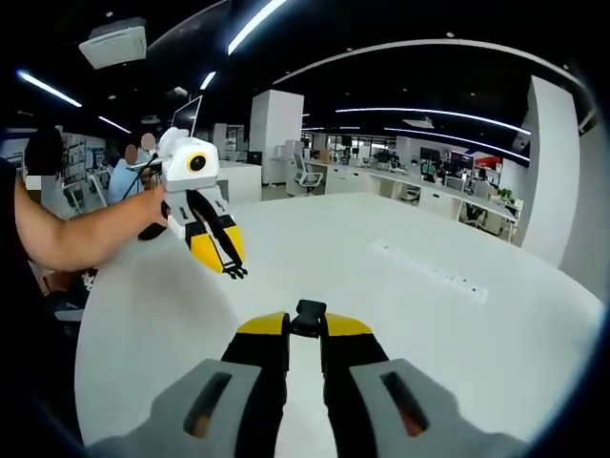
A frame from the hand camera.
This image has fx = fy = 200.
The distance from the socket at (309, 313) to pixel (418, 325) is 7.5 inches.
In terms of distance to the camera, between the socket at (309, 313) and pixel (222, 309) the larger belongs to pixel (222, 309).
Along the camera's viewing axis, pixel (345, 130) is 184.1 inches out.
Seen from the camera, pixel (167, 260) lies at a depth of 12.6 inches.
Pixel (190, 243) sits 7.6 inches from the camera.
